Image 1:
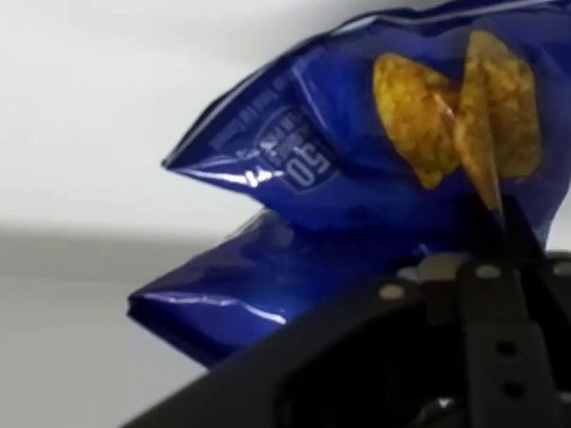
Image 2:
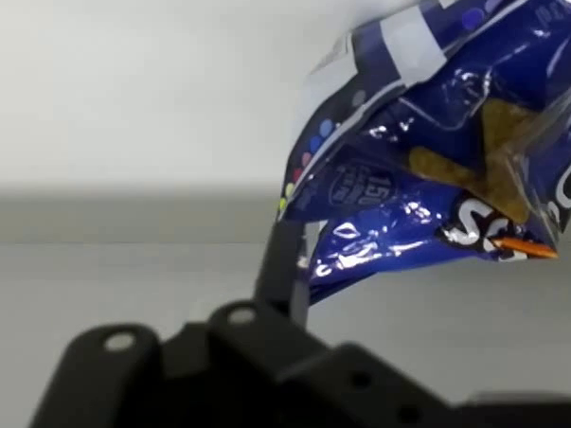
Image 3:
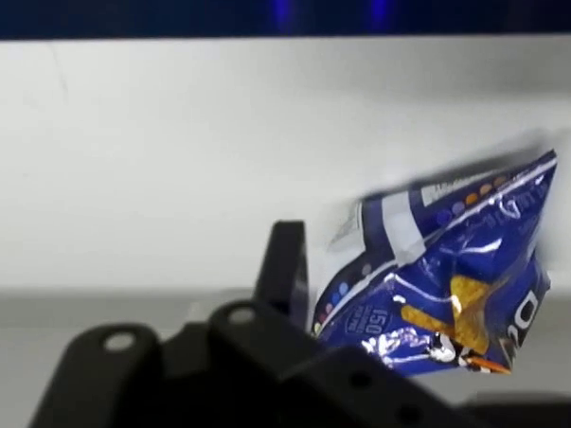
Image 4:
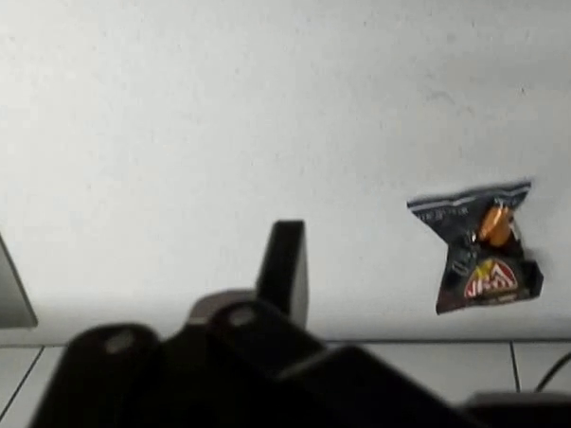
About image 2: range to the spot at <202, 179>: 14.8 inches
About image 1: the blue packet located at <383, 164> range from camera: 6.0 inches
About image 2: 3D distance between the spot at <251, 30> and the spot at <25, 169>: 6.9 inches
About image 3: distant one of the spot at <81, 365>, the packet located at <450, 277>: The packet located at <450, 277>
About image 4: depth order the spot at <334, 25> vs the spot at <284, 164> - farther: The spot at <284, 164>
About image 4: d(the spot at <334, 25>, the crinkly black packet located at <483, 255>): 11.5 inches
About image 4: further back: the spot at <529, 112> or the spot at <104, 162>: The spot at <104, 162>
